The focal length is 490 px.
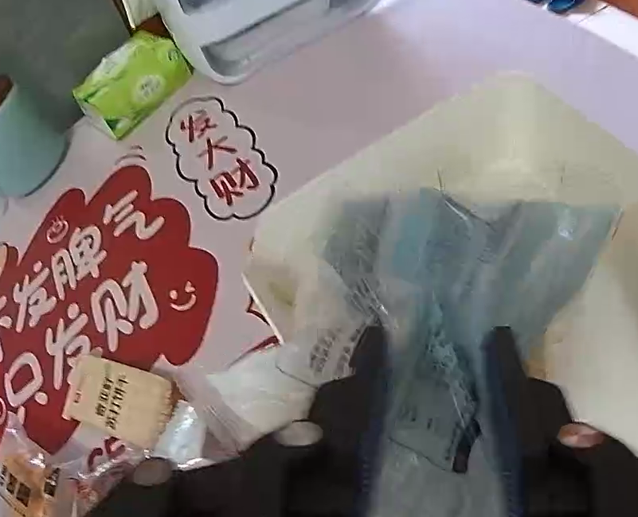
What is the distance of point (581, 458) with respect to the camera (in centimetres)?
6.7

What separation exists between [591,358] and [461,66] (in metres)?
0.330

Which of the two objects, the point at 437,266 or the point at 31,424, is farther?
the point at 31,424

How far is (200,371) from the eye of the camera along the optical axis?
369mm

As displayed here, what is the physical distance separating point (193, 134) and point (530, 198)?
1.192 ft

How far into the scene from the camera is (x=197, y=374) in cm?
36.9

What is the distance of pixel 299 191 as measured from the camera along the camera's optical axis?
311 mm

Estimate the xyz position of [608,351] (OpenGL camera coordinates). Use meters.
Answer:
(0.187, -0.066, -0.280)

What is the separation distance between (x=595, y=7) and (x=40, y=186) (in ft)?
6.475

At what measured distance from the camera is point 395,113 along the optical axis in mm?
454

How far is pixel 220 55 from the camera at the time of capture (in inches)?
20.53

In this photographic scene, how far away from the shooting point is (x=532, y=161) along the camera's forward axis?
0.366 metres

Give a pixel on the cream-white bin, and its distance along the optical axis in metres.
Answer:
(592, 174), 0.305 metres

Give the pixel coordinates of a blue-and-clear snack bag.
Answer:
[473, 260]

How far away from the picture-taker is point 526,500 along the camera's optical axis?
6.6 cm

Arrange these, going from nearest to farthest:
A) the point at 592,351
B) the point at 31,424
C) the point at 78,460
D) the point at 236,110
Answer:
the point at 592,351, the point at 78,460, the point at 31,424, the point at 236,110

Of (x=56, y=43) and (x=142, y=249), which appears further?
(x=56, y=43)

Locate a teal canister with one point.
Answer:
(7, 137)

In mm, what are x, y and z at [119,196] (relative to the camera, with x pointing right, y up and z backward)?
(-222, 62, -507)

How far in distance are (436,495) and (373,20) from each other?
22.32 inches

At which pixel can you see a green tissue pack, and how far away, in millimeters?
(135,82), 537 millimeters
